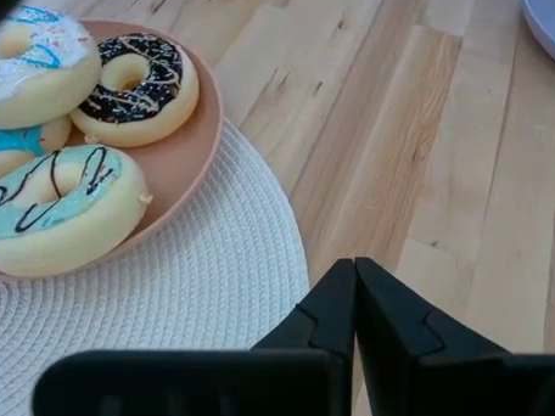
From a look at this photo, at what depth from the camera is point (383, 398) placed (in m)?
0.07

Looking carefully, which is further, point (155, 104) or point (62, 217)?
point (155, 104)

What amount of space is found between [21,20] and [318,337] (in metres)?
0.26

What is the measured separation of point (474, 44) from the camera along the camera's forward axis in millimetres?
316

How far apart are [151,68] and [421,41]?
0.704ft

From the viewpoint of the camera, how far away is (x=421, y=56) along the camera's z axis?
31.0 cm

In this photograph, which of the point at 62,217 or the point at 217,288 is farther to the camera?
the point at 217,288

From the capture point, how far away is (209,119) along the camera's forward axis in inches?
10.21

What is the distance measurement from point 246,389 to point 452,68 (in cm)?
32.8

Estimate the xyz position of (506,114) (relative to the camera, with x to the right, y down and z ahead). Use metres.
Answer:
(0.171, -0.070, 0.276)

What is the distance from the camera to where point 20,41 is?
0.23m

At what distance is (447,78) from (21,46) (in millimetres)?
280

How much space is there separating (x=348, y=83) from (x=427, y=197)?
0.11m

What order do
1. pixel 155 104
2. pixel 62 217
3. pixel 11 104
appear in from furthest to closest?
1. pixel 155 104
2. pixel 11 104
3. pixel 62 217

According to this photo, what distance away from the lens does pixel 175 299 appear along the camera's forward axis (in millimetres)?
220

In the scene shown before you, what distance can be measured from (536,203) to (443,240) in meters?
0.07

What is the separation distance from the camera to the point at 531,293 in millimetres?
211

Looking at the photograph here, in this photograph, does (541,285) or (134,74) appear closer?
(541,285)

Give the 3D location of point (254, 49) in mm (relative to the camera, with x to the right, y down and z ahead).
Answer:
(-17, -127, 319)

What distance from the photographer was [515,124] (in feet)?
0.89

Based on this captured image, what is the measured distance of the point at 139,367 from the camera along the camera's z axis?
0.04 m

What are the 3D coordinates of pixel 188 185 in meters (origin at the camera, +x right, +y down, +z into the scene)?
(-0.053, -0.013, 0.244)

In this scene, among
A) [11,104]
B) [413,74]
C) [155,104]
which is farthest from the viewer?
[413,74]
